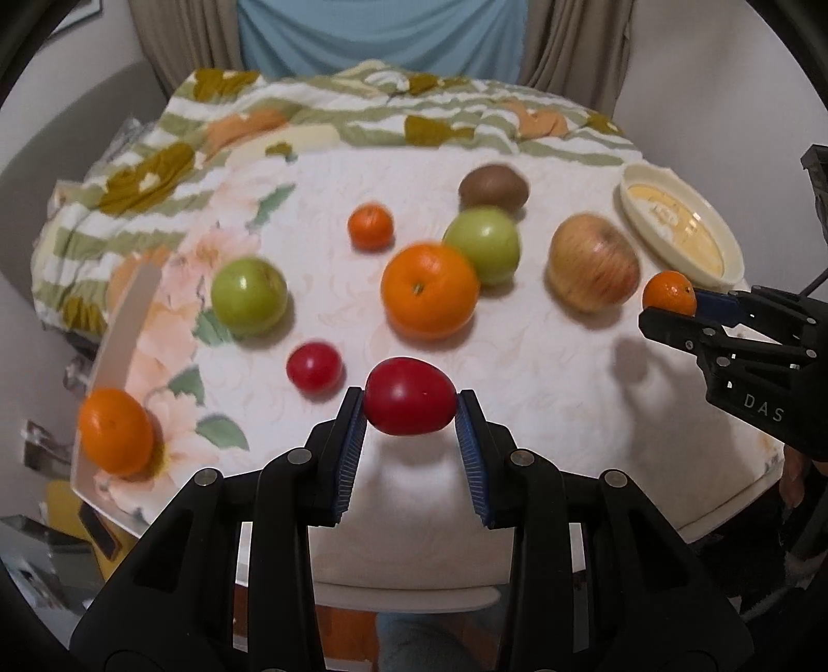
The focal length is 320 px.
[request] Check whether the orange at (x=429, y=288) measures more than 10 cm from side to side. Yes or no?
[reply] no
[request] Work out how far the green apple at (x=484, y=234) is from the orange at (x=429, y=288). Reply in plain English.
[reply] Measured point to point, the green apple at (x=484, y=234) and the orange at (x=429, y=288) are 5.4 cm apart.
